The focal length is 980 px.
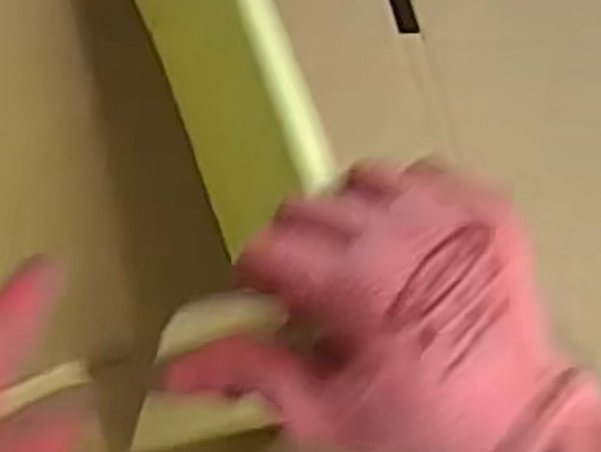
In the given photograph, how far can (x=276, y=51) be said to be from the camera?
356 mm

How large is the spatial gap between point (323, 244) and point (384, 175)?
0.137 ft

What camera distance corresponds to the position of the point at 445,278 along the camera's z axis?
28.2 cm

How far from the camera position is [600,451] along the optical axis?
0.926 ft

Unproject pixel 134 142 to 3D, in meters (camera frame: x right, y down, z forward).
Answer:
(-0.080, -0.040, 0.464)

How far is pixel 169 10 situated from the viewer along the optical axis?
0.476 meters

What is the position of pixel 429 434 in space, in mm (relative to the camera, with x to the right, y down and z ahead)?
(34, 57, 285)

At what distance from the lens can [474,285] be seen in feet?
0.946

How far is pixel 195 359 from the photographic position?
294 mm

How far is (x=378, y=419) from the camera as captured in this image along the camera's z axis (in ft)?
0.946

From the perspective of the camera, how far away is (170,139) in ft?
1.526

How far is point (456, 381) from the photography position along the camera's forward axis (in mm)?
284

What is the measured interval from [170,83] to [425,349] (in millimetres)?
240

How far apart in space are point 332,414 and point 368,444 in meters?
0.013

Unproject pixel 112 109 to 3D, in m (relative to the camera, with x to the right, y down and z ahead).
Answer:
(-0.092, -0.057, 0.470)
